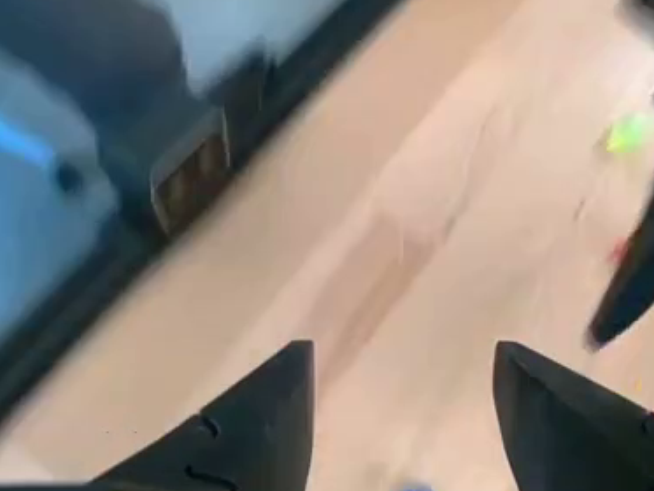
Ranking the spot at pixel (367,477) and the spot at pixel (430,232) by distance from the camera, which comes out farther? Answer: the spot at pixel (430,232)
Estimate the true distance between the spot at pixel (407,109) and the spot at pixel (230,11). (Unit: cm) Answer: roughly 10.7 cm
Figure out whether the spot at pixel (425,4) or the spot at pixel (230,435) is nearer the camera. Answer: the spot at pixel (230,435)
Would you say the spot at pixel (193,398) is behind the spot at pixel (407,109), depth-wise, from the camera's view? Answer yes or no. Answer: no
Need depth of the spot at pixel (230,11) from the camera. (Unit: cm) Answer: roughly 30.9 cm
